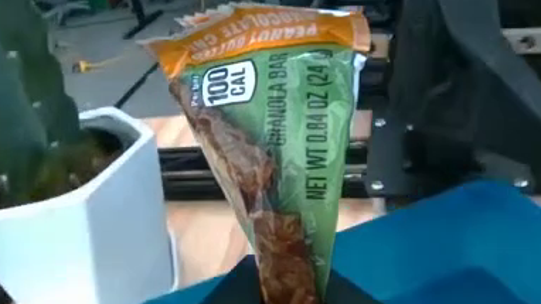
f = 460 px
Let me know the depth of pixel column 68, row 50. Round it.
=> 406 cm from the camera.
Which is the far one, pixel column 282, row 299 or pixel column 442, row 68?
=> That's pixel column 442, row 68.
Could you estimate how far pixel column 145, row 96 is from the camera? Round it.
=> I'd estimate 294 cm.
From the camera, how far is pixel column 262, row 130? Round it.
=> Around 8 cm.
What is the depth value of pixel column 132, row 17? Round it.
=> Looks like 439 cm.
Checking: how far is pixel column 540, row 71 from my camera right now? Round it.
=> About 21 cm from the camera.
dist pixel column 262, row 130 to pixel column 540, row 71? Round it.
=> roughly 17 cm
